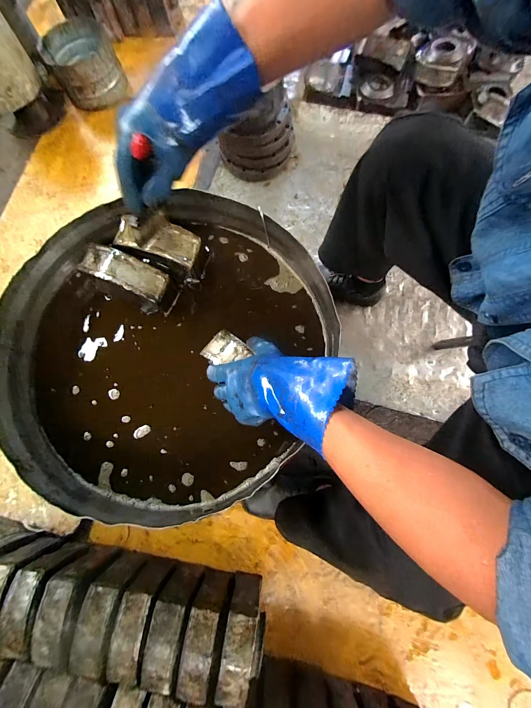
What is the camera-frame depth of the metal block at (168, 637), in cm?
63.1
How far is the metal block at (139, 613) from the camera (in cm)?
62.5
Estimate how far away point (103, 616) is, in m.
0.584
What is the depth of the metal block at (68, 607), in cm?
63.5
